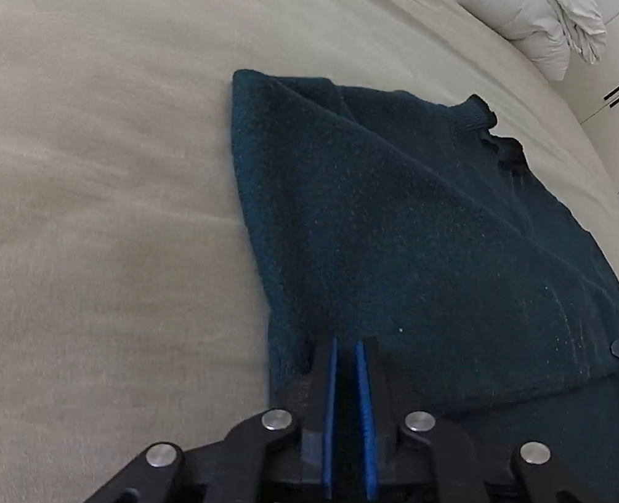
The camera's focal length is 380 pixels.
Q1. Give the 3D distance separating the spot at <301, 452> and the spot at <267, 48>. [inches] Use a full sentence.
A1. The vector from the spot at <301, 452> to the spot at <267, 48> has a length of 8.0 in.

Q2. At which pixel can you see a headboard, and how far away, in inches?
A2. I can't answer that: there isn't a headboard in the photo.

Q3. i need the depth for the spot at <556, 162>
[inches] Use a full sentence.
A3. The depth of the spot at <556, 162> is 18.3 in.

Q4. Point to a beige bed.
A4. <34, 130>

